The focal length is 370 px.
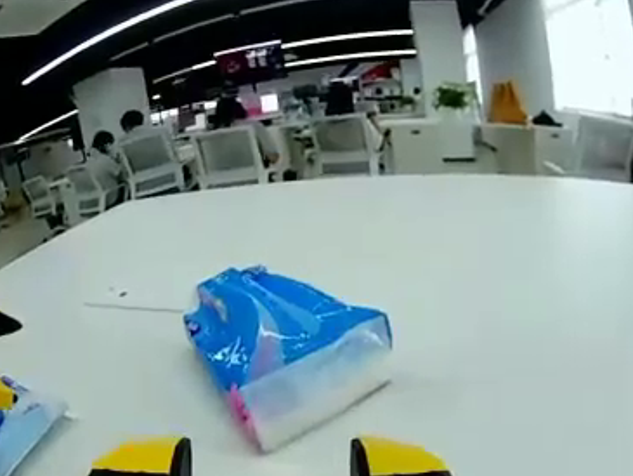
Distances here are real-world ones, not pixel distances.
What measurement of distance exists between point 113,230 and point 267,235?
410 millimetres

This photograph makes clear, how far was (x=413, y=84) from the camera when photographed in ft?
18.33

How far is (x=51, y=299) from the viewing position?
0.42 m

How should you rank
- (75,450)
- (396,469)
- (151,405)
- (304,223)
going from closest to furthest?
1. (396,469)
2. (75,450)
3. (151,405)
4. (304,223)

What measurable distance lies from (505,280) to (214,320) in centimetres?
30.2

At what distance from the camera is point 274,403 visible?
0.18 meters

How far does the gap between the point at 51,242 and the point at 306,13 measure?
537.3cm

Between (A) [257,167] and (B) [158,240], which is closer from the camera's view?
(B) [158,240]

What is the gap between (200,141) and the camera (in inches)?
98.36

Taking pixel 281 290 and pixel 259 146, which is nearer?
pixel 281 290

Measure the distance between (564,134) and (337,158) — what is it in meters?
2.05

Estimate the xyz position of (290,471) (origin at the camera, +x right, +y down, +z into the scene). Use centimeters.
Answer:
(-1.1, 13.2, 17.8)

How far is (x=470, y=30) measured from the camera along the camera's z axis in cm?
524.2

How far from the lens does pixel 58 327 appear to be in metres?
0.35

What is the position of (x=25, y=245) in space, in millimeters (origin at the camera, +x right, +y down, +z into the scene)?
(-3400, -1, 3329)

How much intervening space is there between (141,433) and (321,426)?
0.409ft

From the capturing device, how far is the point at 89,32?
3.44 m

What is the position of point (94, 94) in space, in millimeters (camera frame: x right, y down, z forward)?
(-3174, -2237, 4424)

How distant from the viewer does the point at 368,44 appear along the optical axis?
541.9 centimetres

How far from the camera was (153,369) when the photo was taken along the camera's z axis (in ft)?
0.90

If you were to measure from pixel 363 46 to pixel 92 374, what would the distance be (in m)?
6.21

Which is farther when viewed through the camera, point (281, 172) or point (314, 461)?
point (281, 172)

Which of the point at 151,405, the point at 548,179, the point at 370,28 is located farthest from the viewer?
the point at 370,28
